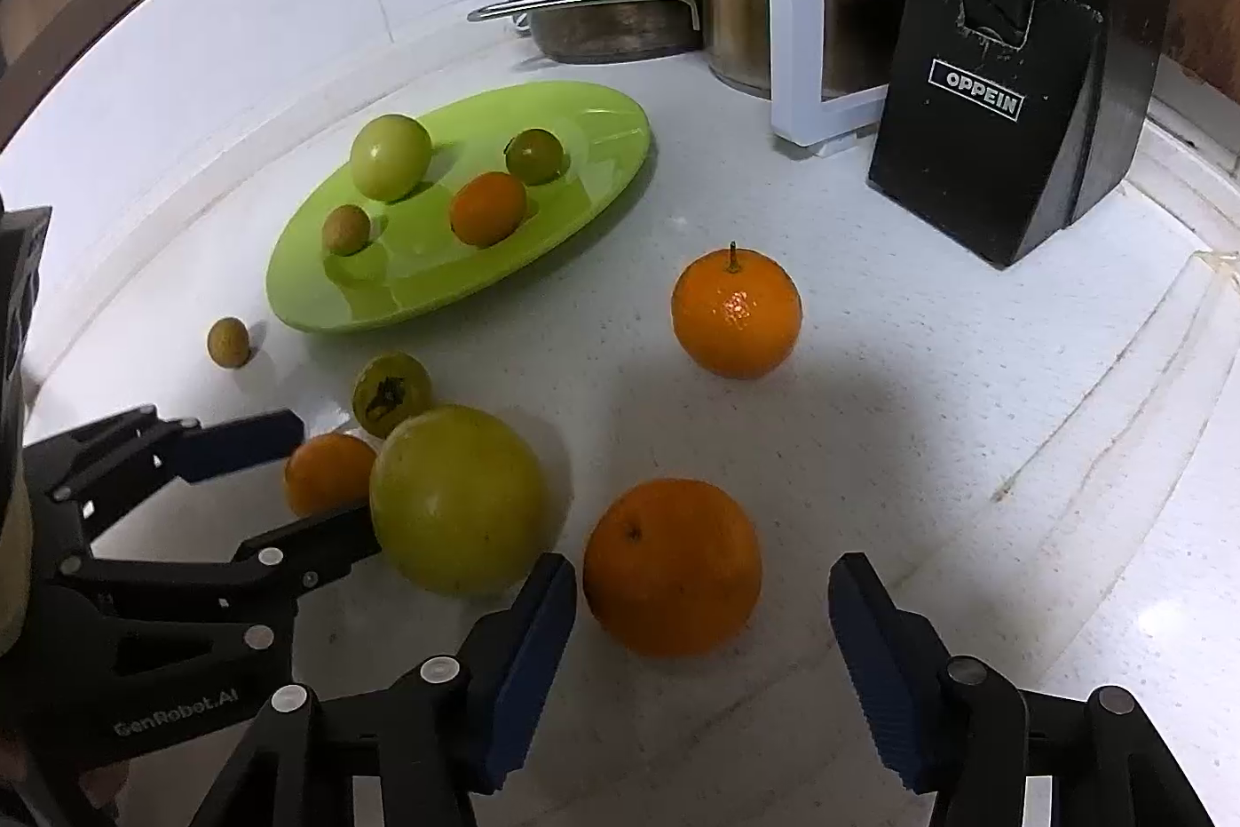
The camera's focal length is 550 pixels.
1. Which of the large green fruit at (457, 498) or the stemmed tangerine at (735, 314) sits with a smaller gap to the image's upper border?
The stemmed tangerine
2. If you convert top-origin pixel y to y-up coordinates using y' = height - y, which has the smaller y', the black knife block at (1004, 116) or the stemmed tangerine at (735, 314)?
The stemmed tangerine
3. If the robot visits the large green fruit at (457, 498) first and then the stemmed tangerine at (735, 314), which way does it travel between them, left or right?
Right
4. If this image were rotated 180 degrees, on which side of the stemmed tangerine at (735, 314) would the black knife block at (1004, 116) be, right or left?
Left
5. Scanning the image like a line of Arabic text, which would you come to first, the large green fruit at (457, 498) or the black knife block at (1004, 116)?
The black knife block
